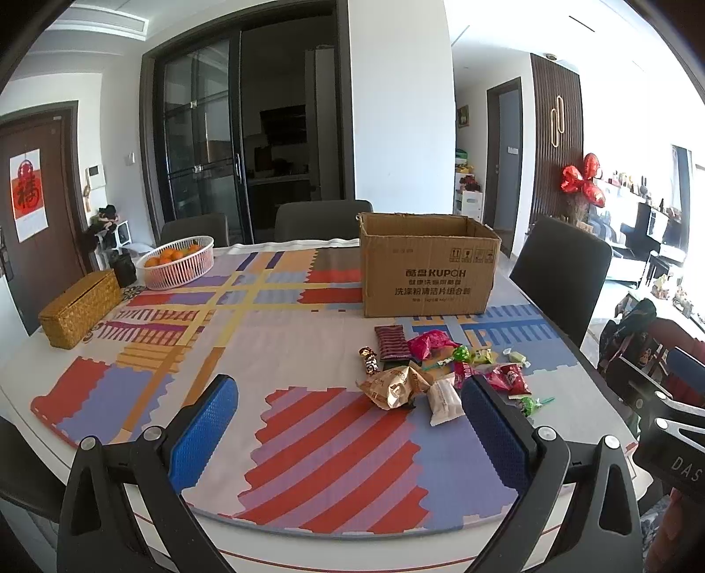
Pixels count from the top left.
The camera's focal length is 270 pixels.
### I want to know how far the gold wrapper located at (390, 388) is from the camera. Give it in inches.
roughly 10.8 in

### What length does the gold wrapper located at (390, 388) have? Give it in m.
roughly 0.063 m

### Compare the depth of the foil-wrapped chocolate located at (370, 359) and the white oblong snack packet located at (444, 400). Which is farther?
the foil-wrapped chocolate

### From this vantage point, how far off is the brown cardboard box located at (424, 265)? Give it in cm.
roughly 41.9 cm

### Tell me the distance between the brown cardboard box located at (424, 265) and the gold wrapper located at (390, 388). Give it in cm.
roughly 22.1 cm

